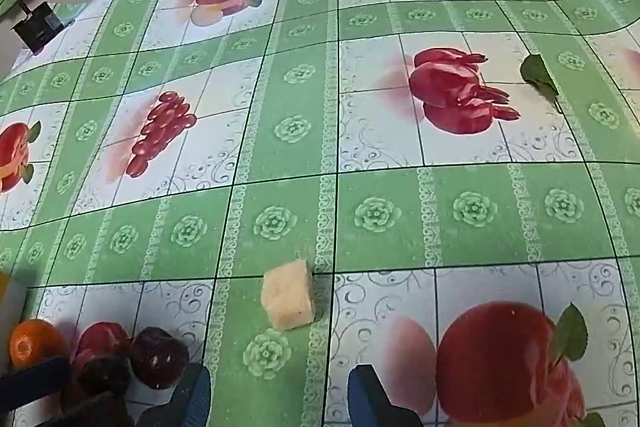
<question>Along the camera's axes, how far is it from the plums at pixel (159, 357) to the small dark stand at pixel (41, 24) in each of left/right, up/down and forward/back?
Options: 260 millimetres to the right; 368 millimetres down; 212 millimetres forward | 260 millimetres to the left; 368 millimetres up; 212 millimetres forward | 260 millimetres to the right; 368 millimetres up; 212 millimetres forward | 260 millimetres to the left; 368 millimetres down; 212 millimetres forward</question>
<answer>260 millimetres to the left; 368 millimetres up; 212 millimetres forward</answer>
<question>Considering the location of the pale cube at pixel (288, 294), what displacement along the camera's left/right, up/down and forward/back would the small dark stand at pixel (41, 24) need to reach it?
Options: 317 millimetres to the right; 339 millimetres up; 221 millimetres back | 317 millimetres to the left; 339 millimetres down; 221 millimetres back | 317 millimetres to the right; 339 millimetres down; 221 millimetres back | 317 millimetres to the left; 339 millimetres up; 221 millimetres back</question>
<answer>317 millimetres to the right; 339 millimetres down; 221 millimetres back</answer>
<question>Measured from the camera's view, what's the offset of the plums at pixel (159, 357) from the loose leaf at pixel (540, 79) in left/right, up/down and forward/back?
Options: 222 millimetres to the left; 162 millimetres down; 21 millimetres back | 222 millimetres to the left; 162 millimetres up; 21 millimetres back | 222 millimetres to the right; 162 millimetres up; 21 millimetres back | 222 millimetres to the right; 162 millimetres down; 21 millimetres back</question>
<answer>222 millimetres to the left; 162 millimetres down; 21 millimetres back</answer>
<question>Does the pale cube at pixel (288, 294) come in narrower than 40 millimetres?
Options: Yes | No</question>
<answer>Yes</answer>
